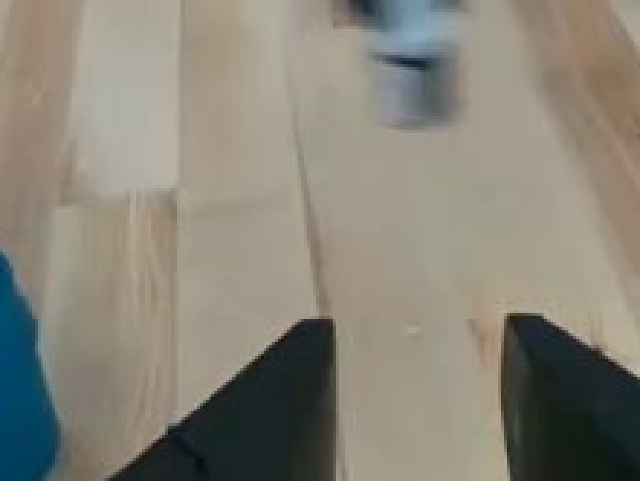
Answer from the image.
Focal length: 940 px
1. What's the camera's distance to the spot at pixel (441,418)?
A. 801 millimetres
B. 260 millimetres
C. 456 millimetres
B
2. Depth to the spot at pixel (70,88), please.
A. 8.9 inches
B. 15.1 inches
B
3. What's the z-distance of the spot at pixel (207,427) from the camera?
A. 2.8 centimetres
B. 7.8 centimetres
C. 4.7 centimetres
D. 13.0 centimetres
B
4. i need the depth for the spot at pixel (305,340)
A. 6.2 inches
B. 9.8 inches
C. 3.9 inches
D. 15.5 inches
C
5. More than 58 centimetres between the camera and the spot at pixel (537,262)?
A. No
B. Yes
A
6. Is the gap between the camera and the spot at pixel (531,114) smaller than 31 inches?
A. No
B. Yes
B
